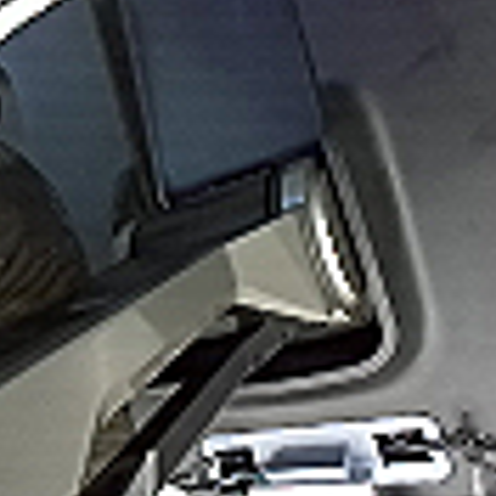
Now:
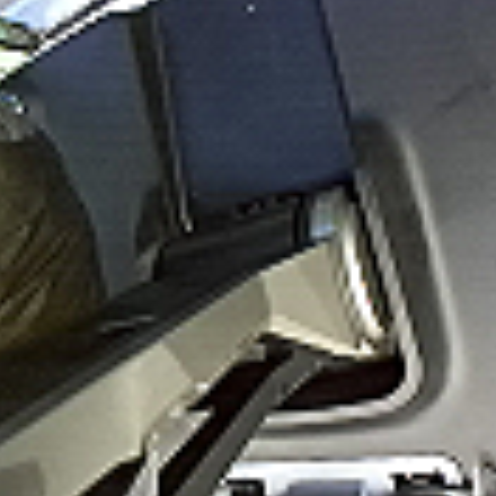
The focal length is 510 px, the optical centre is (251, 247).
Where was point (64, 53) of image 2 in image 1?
[32, 32]
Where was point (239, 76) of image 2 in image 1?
[206, 48]
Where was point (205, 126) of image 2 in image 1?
[176, 102]
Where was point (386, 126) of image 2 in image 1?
[352, 92]
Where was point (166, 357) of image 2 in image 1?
[121, 328]
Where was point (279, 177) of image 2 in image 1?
[251, 149]
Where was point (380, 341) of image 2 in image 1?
[353, 306]
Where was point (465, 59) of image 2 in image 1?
[429, 18]
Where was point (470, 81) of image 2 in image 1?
[435, 41]
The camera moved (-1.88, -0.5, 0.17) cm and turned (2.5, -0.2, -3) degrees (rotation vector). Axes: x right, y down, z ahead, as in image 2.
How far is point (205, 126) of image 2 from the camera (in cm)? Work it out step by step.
Match in image 1: (176, 102)
Lens distortion: small
Without the rotation = (176, 102) rotated by (-2.5, 0.2, 3) degrees = (186, 122)
Shift in x = 186 - 205 = -19 px
Pixels from centre = 186 - 251 = -65 px
Depth = (focal length * move right - pixels from centre * move ahead) / shift = (510 * (-1.88) - (-65) * 0.17) / (-19) = (-958.8 - (-11.05)) / (-19) = -947.75 / (-19) = 49.9 cm
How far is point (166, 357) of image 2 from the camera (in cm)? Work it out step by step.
Match in image 1: (121, 328)
Lens distortion: small
Without the rotation = (121, 328) rotated by (-2.5, 0.2, 3) degrees = (117, 344)
Shift in x = 117 - 166 = -49 px
Pixels from centre = 117 - 251 = -134 px
Depth = (focal length * move right - pixels from centre * move ahead) / shift = (510 * (-1.88) - (-134) * 0.17) / (-49) = (-958.8 - (-22.78)) / (-49) = -936.02 / (-49) = 19.1 cm
